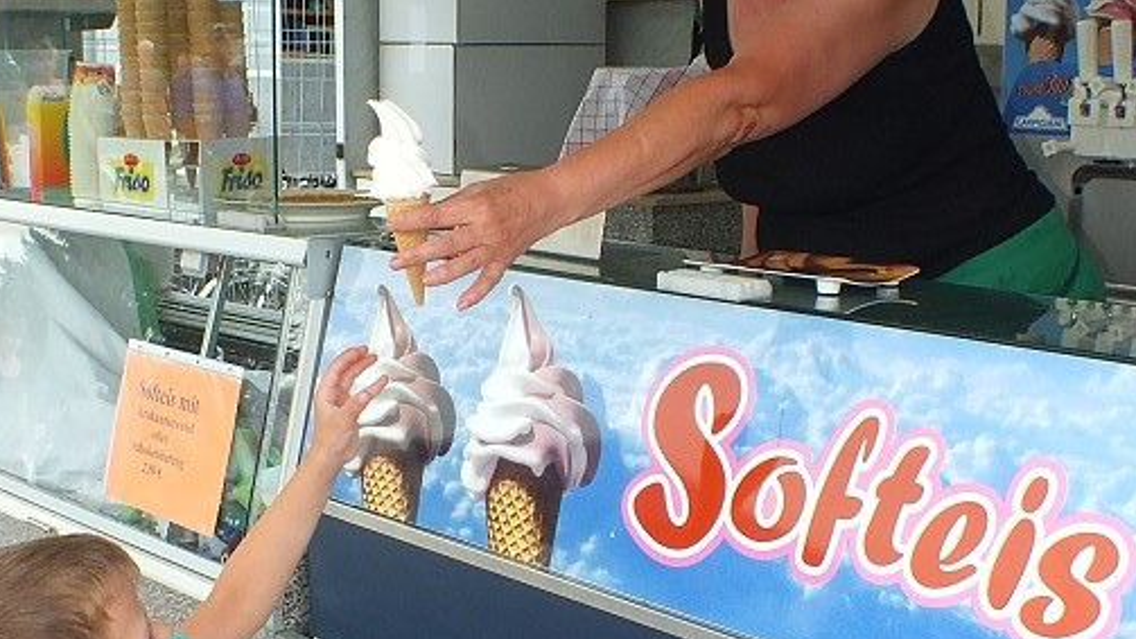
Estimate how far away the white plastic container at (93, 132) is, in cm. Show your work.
Opposite edges: (91, 66), (91, 202)
True size ≈ 28.4 cm
Apparent size = 202 − 66 = 136 px
Focal length ≈ 1740 px
Depth = focal length × true size / apparent size = 1740 × 28.4 / 136 = 363.4 cm
